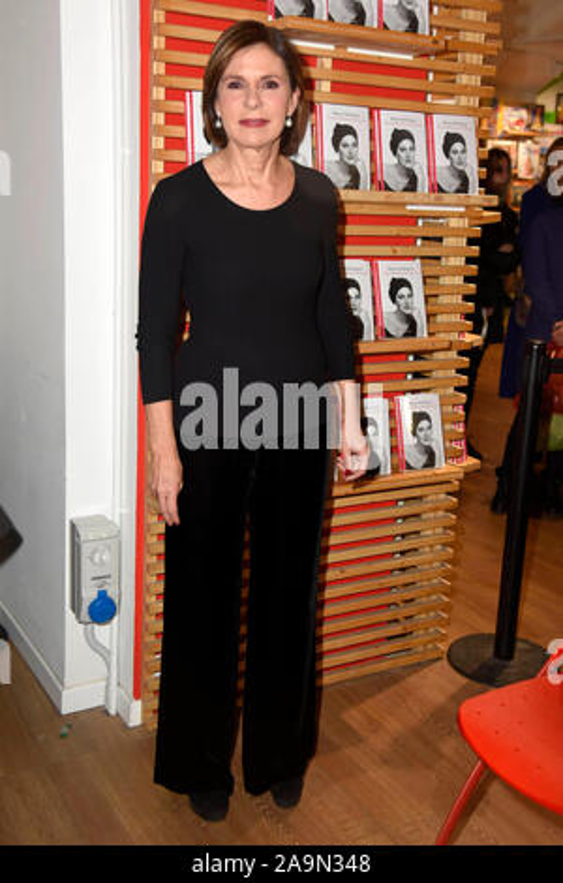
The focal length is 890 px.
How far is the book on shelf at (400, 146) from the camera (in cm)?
289.5
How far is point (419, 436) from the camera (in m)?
3.13
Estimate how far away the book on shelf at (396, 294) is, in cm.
298.8
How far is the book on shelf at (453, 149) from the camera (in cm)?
298.2
